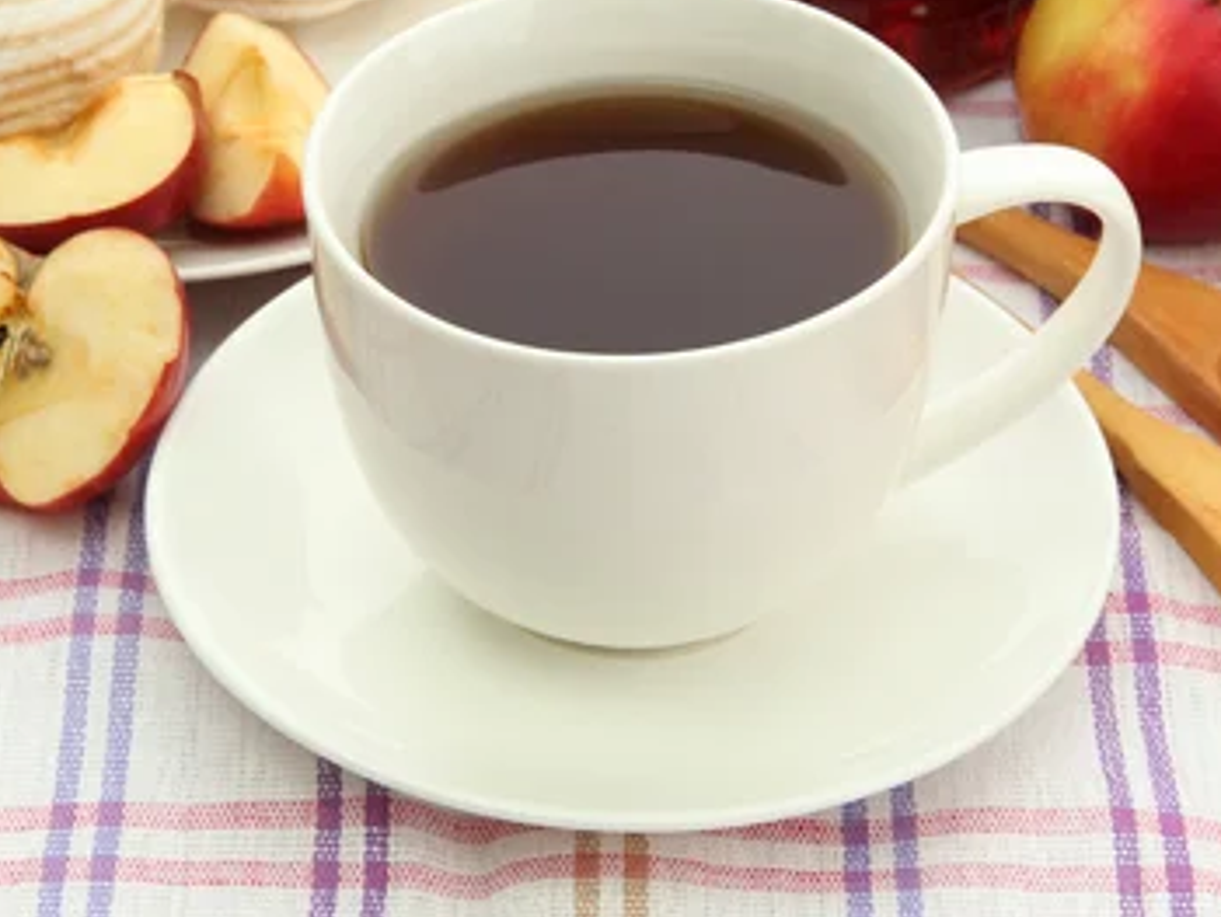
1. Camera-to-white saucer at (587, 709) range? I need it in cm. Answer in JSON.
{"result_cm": 60.1}
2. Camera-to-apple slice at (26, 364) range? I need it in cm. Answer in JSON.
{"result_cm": 64.9}
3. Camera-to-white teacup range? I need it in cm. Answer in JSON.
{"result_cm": 56.6}
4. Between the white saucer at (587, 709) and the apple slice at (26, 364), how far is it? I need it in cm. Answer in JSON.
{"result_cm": 11.4}
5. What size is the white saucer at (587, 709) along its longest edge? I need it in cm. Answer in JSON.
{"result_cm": 13.7}
